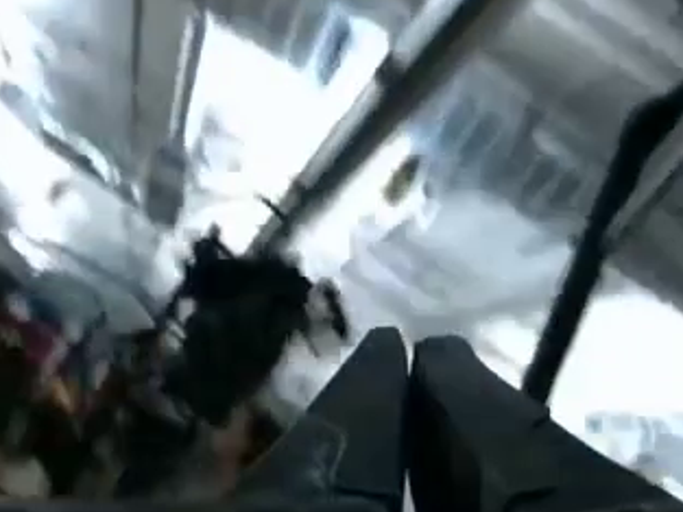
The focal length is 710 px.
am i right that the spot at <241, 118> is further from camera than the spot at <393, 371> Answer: yes
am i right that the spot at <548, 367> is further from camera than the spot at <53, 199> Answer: no
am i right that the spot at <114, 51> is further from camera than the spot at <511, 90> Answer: yes
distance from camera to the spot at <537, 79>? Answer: approx. 2.34 m
